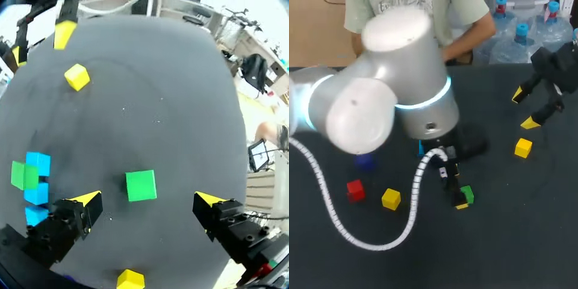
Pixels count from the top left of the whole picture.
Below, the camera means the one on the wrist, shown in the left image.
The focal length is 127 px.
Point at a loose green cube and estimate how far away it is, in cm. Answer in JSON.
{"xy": [141, 184], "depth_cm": 12.6}
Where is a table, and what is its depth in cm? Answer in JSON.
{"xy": [189, 108], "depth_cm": 18.8}
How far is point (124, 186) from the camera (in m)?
0.152
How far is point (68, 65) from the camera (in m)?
0.197
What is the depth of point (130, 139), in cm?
16.7
